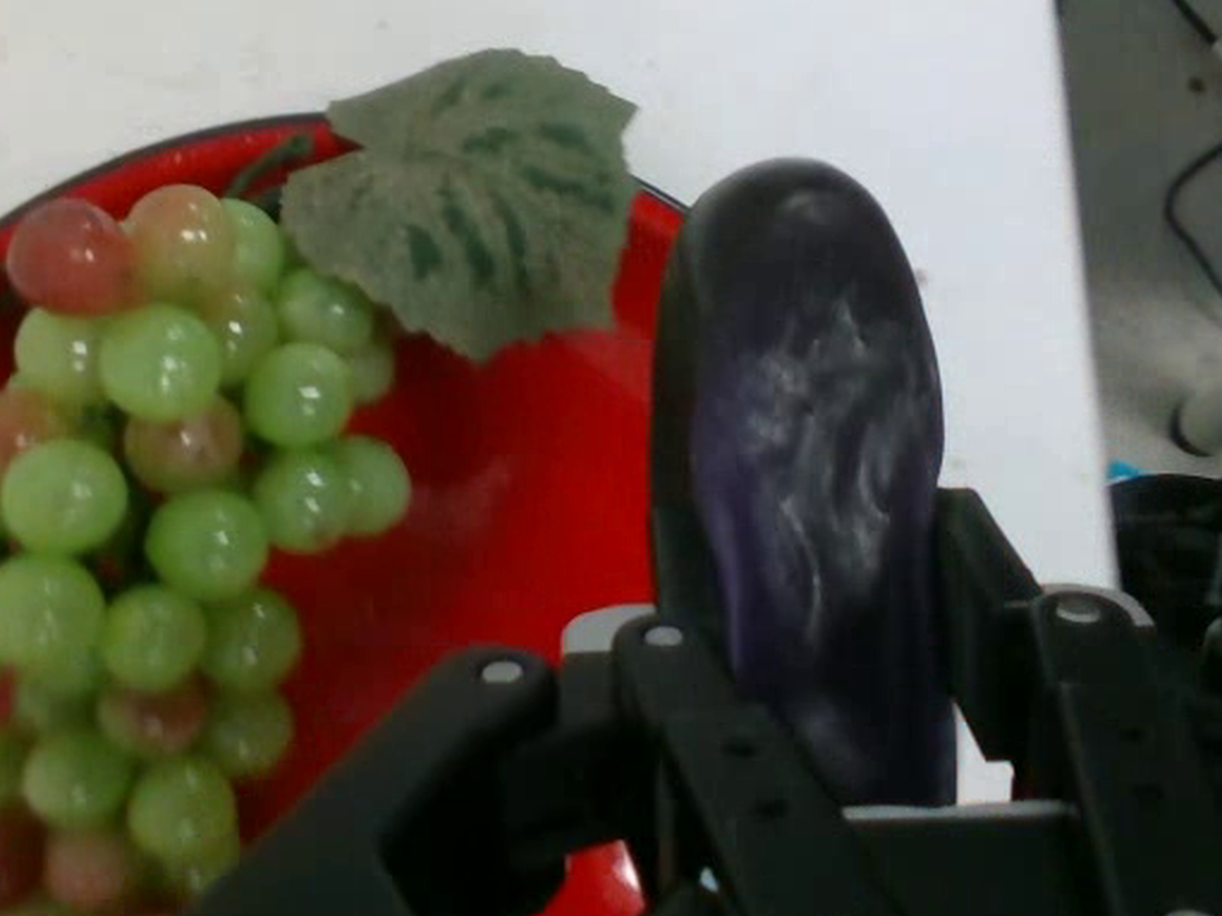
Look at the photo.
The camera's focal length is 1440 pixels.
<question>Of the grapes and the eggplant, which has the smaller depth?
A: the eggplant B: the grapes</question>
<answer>A: the eggplant</answer>
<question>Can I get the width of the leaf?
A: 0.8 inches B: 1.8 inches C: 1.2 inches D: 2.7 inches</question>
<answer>D: 2.7 inches</answer>
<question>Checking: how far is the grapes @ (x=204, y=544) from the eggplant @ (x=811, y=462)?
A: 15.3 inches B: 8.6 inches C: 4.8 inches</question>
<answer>C: 4.8 inches</answer>
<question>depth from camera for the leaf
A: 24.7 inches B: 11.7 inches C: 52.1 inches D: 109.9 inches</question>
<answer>B: 11.7 inches</answer>
